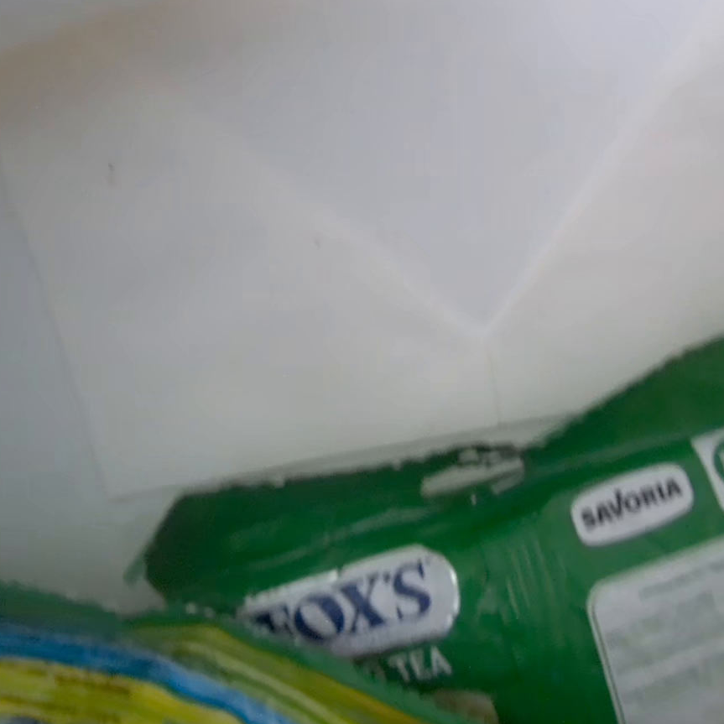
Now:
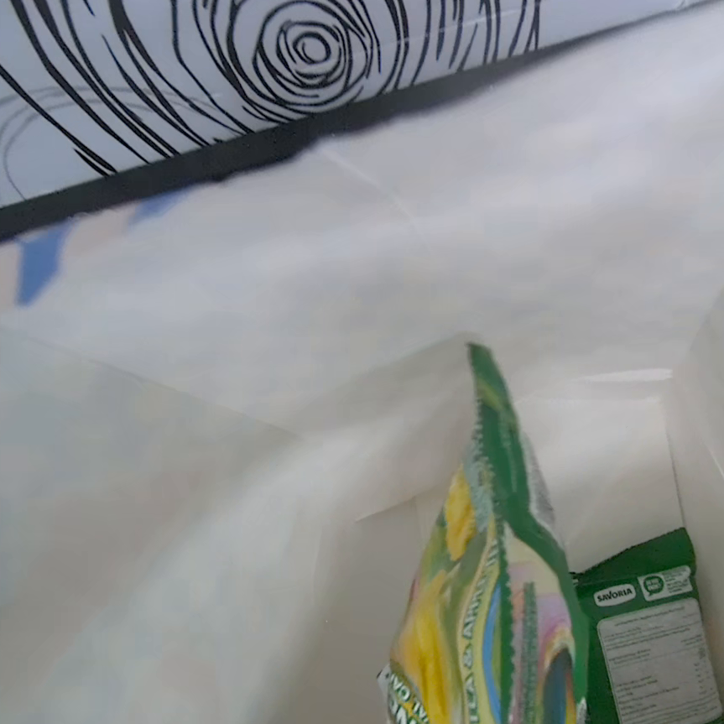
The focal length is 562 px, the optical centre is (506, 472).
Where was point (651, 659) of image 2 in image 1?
out of view
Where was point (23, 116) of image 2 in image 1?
out of view
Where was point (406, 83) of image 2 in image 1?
out of view
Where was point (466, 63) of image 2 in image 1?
out of view
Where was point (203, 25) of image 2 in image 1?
out of view
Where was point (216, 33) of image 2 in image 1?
out of view
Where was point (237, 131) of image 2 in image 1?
out of view
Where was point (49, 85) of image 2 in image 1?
out of view
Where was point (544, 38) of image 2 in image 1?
out of view
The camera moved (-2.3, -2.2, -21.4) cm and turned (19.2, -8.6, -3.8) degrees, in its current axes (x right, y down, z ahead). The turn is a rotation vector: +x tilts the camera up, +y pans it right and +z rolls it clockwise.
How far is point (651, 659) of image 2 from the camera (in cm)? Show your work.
Same point in image 1: out of view, so can't triangulate
Depth by eye ≈ 29.2 cm
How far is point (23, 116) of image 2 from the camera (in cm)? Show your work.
Same point in image 1: out of view, so can't triangulate
Depth by eye ≈ 33.3 cm
